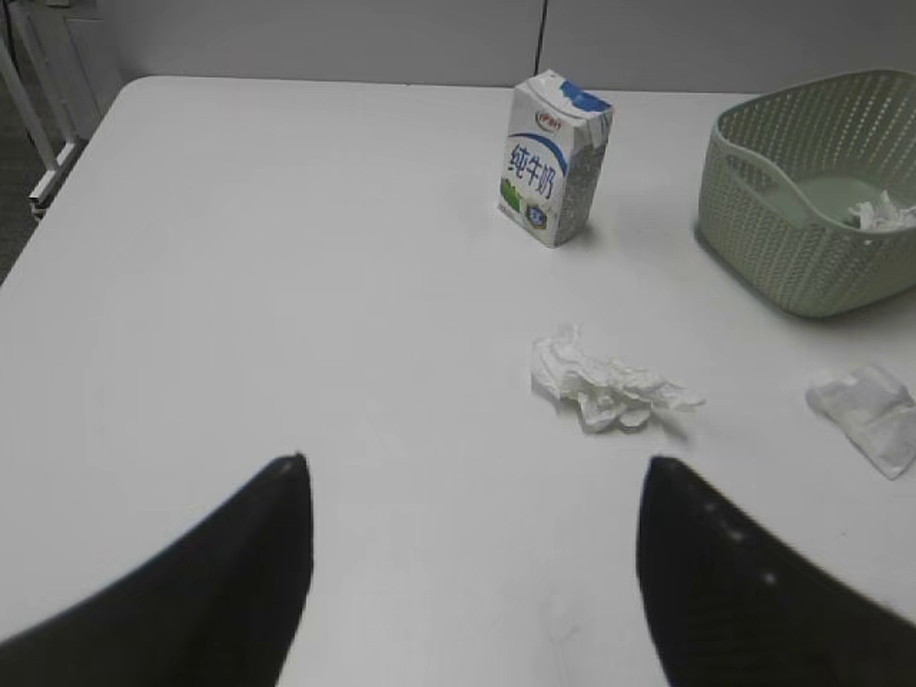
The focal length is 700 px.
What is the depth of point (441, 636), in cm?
32.0
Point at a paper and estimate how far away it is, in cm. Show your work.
Pixel: (619, 394)
Opposite edges: (586, 430), (623, 364)
Size in the image = √((623 - 586)² + (430 - 364)²) = 76 px
Real size ≈ 4.3 cm
Distance from the camera = focal length · real size / size in the image = 700 · 4.3 / 76 = 39.6 cm
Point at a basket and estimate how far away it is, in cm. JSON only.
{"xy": [799, 153], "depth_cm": 57.4}
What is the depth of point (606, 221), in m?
0.541
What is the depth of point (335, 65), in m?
0.657
